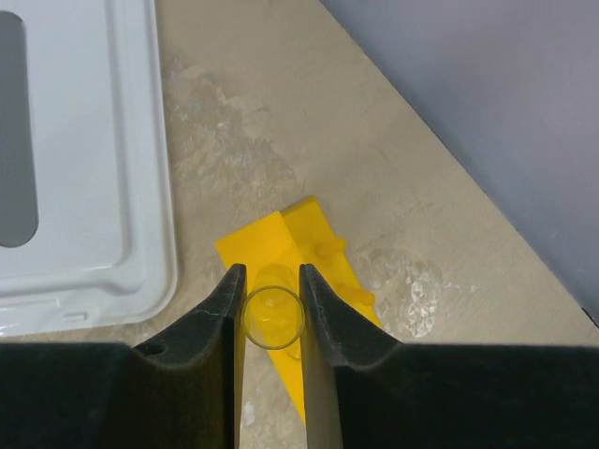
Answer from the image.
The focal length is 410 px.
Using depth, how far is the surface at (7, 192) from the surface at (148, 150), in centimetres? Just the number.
10.1
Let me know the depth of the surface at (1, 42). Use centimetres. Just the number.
28.0
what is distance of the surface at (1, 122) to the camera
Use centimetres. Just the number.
27.4
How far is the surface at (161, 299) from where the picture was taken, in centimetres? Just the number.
27.9
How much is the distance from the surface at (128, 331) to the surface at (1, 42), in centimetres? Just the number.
22.7
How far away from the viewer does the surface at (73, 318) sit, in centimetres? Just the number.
27.1
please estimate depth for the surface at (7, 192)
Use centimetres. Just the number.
27.0
